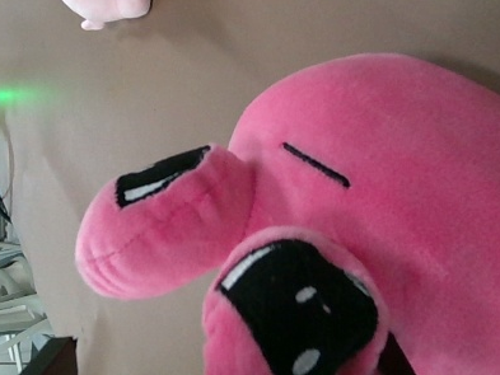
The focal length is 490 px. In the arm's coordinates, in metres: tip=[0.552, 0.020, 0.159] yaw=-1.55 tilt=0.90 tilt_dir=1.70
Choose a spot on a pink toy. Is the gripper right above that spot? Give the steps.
Pink toy: pixel (383, 193)
Spot straight below the gripper: (464, 235)
Offset right in the picture ≈ 0.030 m (as if seen from straight overhead; perspective puts the point's pixel left of the landing spot)
Offset up in the picture ≈ 0.049 m
Picture right, in the arm's axes = (cos(yaw), sin(yaw)) = (cos(-1.55), sin(-1.55)) = (0.021, -1.000)
Picture up, in the arm's axes = (-sin(yaw), cos(yaw)) = (1.000, 0.021)
Move = offset right × picture right + offset up × picture up = 0.030 × (0.021, -1.000) + 0.049 × (1.000, 0.021) = (0.050, -0.029) m
Goal = tip + move = (0.552, 0.020) + (0.050, -0.029) = (0.602, -0.009) m
Distance to move = √(0.050² + (-0.029)²) = 0.058 m
Lined up (within 0.02 m)? 0.058 ≥ 0.02, so no
